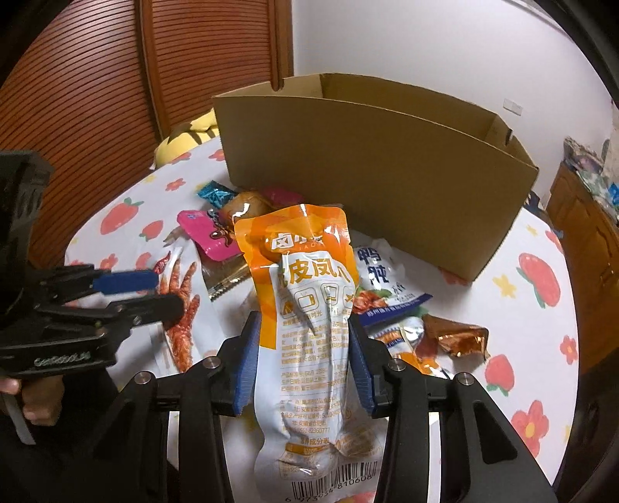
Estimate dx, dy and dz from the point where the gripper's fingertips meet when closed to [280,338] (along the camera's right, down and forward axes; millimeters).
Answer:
(-11, 1, -26)

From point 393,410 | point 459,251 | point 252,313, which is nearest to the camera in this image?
point 393,410

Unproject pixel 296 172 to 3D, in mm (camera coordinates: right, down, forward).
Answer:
(-7, -79, 218)

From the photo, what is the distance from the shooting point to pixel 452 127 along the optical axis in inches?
10.56

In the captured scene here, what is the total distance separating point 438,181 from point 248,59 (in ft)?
3.859

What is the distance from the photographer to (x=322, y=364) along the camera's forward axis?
0.292 ft

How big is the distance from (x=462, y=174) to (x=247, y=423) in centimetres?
21.2

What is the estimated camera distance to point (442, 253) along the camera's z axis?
0.589 ft

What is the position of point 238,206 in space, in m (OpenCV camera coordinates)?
(-0.059, -0.045, 0.209)

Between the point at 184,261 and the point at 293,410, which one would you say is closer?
the point at 293,410

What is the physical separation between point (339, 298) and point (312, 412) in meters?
0.052

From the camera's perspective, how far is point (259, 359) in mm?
98

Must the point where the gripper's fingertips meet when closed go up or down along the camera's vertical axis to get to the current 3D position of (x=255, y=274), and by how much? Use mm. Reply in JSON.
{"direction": "up", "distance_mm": 28}

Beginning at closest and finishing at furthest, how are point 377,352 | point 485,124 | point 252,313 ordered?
point 377,352 → point 252,313 → point 485,124

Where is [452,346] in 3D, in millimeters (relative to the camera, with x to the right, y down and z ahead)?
(103, 63, 133)

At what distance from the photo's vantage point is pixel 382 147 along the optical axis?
15.0 cm

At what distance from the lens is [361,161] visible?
0.169 meters

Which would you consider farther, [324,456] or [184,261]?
[184,261]

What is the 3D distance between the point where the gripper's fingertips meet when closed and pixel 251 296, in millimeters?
64

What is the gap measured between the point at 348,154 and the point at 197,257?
0.146 meters

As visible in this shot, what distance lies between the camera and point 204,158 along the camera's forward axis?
14.64 inches

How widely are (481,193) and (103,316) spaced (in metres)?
0.242

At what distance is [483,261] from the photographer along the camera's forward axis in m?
0.156

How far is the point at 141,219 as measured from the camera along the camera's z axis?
264mm

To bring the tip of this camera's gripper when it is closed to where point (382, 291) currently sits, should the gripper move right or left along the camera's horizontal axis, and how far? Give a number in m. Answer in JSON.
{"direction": "right", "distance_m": 0.055}

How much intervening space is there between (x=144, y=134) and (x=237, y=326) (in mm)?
896

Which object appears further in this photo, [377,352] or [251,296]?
[251,296]
